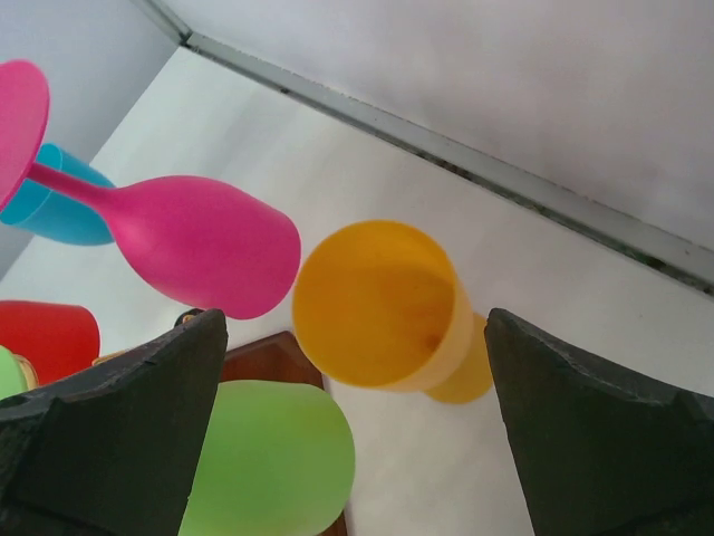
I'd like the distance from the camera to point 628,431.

72 mm

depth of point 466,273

364 mm

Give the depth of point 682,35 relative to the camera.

182 mm

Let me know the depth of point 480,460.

313 mm

